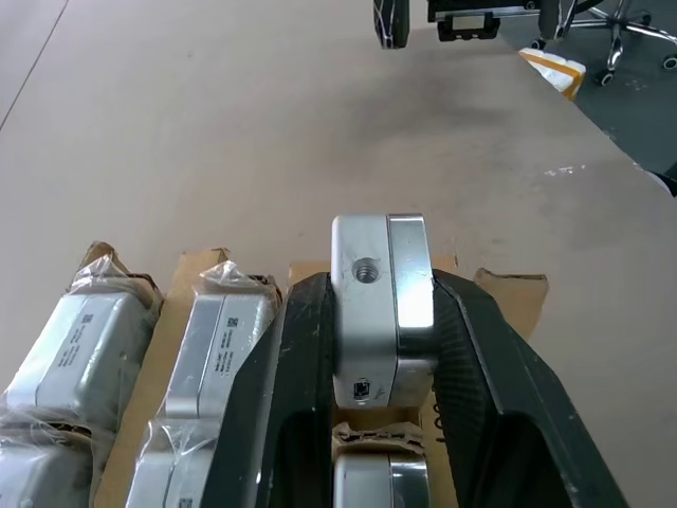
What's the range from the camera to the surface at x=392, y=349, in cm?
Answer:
7.8 cm.
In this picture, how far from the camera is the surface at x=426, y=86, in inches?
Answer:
11.2 in.
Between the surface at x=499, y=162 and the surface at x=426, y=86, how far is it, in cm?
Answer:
8.8 cm.
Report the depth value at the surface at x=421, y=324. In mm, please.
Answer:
79 mm.
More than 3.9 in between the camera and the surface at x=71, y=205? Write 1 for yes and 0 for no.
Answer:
1
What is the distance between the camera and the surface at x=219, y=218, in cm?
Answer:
21.1 cm.
